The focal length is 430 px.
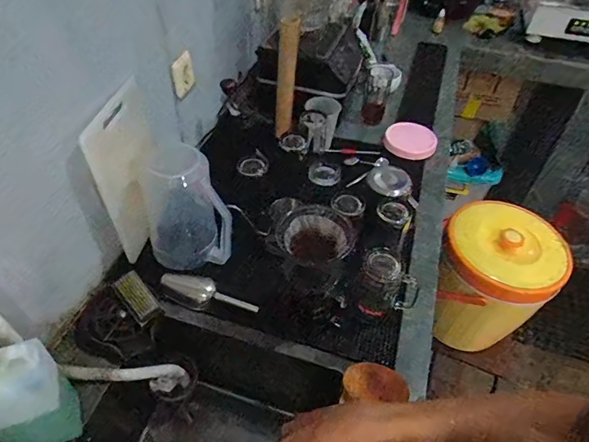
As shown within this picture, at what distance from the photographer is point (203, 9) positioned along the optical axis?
1.04 metres

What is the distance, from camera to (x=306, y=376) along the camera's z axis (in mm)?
746

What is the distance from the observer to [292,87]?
1.07 meters

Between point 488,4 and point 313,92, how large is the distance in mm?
936

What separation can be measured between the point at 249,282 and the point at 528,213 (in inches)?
30.20

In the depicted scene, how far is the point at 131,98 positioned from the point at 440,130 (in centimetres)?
137.5

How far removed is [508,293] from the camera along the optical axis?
1.05 meters

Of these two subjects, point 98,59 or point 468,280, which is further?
point 468,280

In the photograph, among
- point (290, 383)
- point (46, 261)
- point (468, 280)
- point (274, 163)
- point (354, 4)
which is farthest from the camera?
point (354, 4)

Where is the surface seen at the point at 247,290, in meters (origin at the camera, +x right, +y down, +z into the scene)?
(-0.094, 0.136, 0.846)

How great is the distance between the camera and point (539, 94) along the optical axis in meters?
1.53

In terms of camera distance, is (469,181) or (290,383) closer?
(290,383)

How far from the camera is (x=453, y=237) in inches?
43.50

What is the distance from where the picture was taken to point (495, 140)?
175.7 cm

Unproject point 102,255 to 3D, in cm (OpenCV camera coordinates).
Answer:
(-34.7, 6.2, 76.6)

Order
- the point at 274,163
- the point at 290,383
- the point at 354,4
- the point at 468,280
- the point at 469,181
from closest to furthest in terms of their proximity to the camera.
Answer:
the point at 290,383, the point at 274,163, the point at 468,280, the point at 354,4, the point at 469,181

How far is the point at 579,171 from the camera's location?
1725 millimetres

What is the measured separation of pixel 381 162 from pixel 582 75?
34.56 inches

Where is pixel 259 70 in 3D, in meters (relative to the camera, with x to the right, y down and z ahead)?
(-0.093, -0.393, 1.125)

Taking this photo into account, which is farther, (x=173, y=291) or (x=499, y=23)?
(x=499, y=23)

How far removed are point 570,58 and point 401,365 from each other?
122.3 cm

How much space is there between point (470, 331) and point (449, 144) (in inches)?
34.58

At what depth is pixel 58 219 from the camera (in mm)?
672
